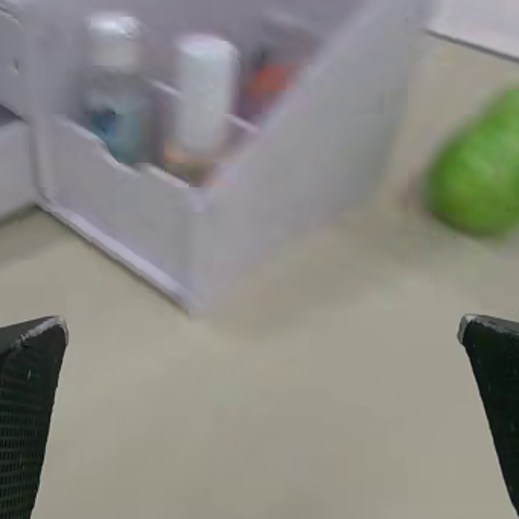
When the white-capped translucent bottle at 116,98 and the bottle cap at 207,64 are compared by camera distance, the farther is the white-capped translucent bottle.
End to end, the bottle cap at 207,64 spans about 5 cm.
